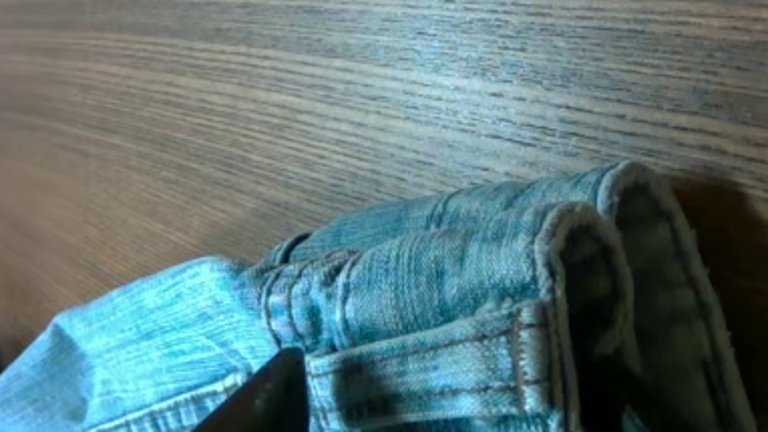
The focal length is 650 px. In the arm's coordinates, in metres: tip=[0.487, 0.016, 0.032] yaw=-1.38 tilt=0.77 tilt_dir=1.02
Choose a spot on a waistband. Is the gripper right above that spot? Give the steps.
Waistband: pixel (485, 284)
Where the gripper would land: (456, 382)
Offset right in the image ≈ 0.009 m
Offset up in the image ≈ 0.017 m
Image right, in the arm's axes = (cos(yaw), sin(yaw)) = (cos(-1.38), sin(-1.38)) = (0.190, -0.982)
Image up, in the arm's axes = (-sin(yaw), cos(yaw)) = (0.982, 0.190)
Move = offset right × image right + offset up × image up = 0.009 × (0.190, -0.982) + 0.017 × (0.982, 0.190) = (0.018, -0.006) m
Goal = tip + move = (0.487, 0.016) + (0.018, -0.006) = (0.505, 0.010) m
Length of the move = √(0.018² + (-0.006)²) = 0.019 m
Lined up (within 0.02 m)? 0.019 < 0.02, so yes
